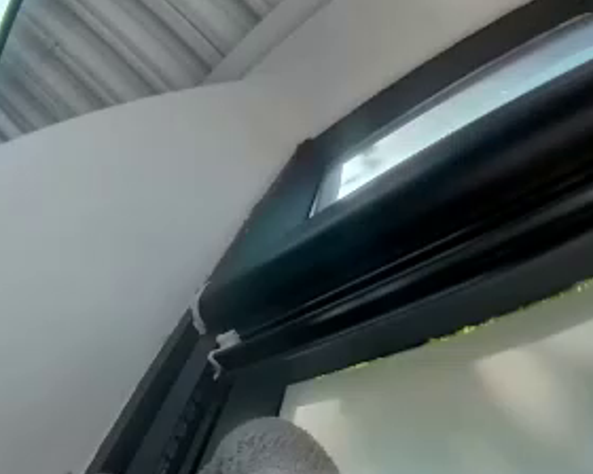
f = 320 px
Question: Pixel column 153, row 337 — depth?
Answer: 29.8 cm

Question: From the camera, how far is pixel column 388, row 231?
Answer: 20.8 cm

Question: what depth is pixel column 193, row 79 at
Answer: 136.6 cm

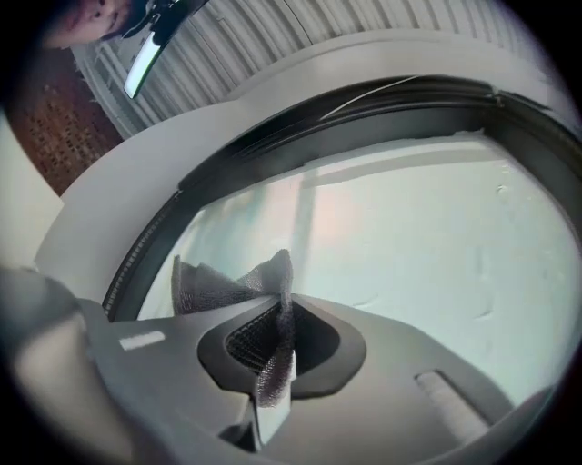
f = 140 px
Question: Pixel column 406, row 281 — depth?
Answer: 8.8 cm

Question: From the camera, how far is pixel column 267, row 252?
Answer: 17.1 cm

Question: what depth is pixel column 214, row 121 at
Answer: 59.3 cm

